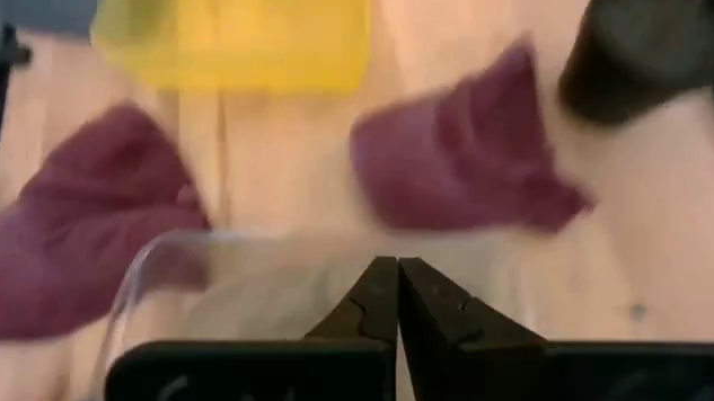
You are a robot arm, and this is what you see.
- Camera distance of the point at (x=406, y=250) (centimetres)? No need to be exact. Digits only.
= 32
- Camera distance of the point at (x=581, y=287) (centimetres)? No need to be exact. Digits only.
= 30
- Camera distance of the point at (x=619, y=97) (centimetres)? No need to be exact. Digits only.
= 30
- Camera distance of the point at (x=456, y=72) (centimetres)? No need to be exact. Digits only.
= 38
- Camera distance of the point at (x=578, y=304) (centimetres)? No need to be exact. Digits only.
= 30
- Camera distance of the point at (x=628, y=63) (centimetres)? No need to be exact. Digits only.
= 27
